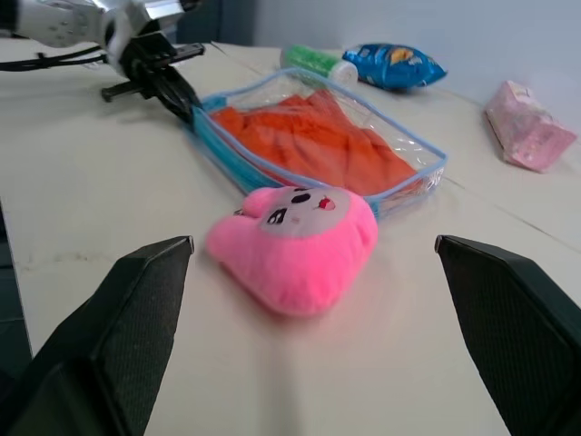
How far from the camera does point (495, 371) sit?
74 millimetres

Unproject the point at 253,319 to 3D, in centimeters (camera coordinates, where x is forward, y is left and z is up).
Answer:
(20.8, 2.0, -5.8)

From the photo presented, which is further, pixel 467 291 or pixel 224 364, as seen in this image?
pixel 224 364

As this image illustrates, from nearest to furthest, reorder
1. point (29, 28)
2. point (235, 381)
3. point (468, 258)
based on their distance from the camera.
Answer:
point (468, 258)
point (235, 381)
point (29, 28)

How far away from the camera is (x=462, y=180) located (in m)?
0.409

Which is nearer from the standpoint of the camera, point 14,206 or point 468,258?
point 468,258

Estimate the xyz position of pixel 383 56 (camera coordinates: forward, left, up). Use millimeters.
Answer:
(659, -177, 298)

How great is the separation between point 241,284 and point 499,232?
24.9cm

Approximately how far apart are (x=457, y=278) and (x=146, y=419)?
0.078m

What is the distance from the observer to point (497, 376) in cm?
7.3

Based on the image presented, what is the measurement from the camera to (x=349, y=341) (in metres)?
0.205

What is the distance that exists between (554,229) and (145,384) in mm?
408

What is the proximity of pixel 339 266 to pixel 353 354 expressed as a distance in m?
0.050

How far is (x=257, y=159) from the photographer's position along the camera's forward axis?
0.993ft

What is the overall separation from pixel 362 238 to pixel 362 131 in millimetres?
204

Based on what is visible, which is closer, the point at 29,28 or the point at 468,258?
the point at 468,258

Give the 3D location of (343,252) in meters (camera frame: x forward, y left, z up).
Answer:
(0.198, -0.031, -0.019)

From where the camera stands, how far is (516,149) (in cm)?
47.2

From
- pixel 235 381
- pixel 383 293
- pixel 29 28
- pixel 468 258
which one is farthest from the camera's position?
pixel 29 28

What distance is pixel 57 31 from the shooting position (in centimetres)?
34.8

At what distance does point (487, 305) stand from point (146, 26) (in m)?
0.385

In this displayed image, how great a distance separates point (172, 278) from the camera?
86 mm

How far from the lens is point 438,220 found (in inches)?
12.80
